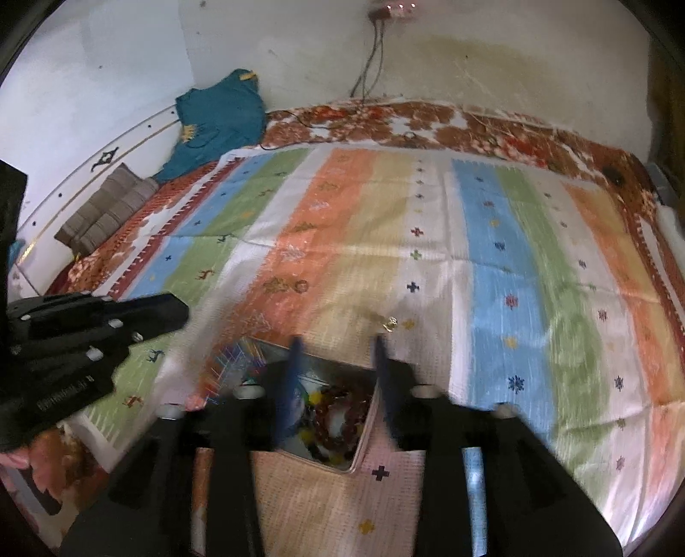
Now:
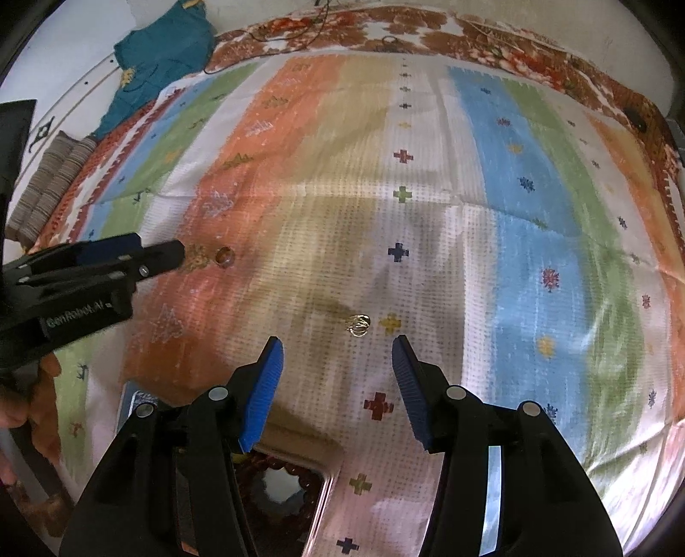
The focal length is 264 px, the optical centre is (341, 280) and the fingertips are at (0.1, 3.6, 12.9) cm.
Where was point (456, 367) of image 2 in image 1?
[448, 349]
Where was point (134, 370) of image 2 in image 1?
[222, 350]
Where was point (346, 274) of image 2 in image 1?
[381, 299]
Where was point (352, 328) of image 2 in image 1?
[385, 327]
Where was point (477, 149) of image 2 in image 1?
[465, 225]
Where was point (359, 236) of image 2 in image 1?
[389, 278]
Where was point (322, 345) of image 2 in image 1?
[367, 336]
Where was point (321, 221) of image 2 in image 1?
[366, 269]
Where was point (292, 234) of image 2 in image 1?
[348, 275]
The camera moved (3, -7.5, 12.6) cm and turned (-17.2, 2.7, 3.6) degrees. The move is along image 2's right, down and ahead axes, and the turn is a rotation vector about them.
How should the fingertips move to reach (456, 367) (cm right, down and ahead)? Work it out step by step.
In image 1: (448, 349)
Lens distortion: large, but it mostly cancels out here
Without the rotation = (448, 349) rotated by (17.2, -2.7, -3.6) degrees = (432, 262)
Disparity in y = 262 − 367 = -105 px
Pixels from centre = 262 − 280 = -18 px
Depth = (focal length × move down − pixels from centre × move ahead) ÷ disparity = (264 × (-7.5) − (-18) × 12.6) ÷ (-105) = (-1980 − (-226.8)) ÷ (-105) = -1753.2 ÷ (-105) = 16.7 cm
Right of the camera ≈ 8.1 cm
Down from the camera ≈ 6.1 cm
Offset = (right, down, depth) − fingertips = (8.1, 6.1, 16.7) − (0.1, 3.6, 12.9) = (8.0, 2.5, 3.8) cm
If I closed now, would that point be between the fingertips? no
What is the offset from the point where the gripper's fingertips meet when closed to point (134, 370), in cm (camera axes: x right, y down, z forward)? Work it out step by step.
In image 1: (222, 350)
Lens distortion: too large to triangulate
Depth by eye ≈ 17.7 cm
Right of the camera ≈ -19.2 cm
Down from the camera ≈ 8.3 cm
Offset = (right, down, depth) − fingertips = (-19.2, 8.3, 17.7) − (0.1, 3.6, 12.9) = (-19.3, 4.7, 4.8) cm
If I closed now, would that point be between the fingertips? no
